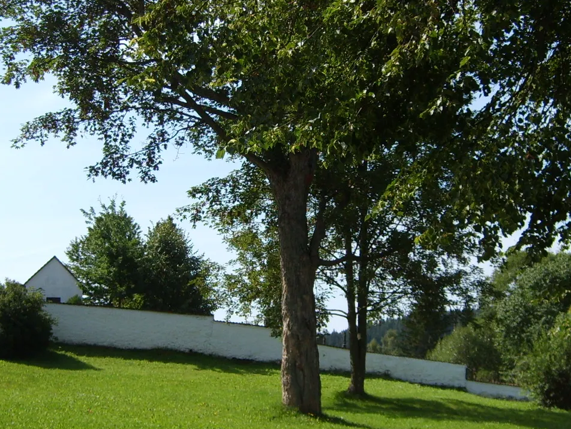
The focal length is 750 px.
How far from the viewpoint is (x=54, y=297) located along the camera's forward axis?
5147 cm

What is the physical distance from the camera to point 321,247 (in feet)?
87.0

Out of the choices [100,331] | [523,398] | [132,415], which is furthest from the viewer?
[523,398]

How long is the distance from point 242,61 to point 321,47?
49.4 inches

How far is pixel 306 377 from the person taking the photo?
730 inches

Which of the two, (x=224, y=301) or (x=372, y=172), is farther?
(x=224, y=301)

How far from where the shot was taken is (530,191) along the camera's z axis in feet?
23.9

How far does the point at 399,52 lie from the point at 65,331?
94.8ft

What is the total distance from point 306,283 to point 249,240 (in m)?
6.72

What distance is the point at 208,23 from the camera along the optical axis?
34.5ft

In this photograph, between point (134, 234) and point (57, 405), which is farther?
point (134, 234)

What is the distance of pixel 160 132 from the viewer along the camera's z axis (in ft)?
68.1

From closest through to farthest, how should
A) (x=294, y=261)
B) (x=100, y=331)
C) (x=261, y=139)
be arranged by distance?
(x=261, y=139)
(x=294, y=261)
(x=100, y=331)

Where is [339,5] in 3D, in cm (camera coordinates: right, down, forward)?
(65, -251, 927)

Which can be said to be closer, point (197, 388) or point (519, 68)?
point (519, 68)

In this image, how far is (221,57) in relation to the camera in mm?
10102

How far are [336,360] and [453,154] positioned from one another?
101 feet

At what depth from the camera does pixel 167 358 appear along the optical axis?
32.7 metres

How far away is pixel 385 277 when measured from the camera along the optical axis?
26.6 metres

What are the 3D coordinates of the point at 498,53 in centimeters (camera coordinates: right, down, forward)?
(241, -181, 869)

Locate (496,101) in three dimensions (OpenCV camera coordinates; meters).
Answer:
(2.35, -1.25, 8.51)

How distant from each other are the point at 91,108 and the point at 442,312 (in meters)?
14.2

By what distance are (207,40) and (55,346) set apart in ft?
82.2
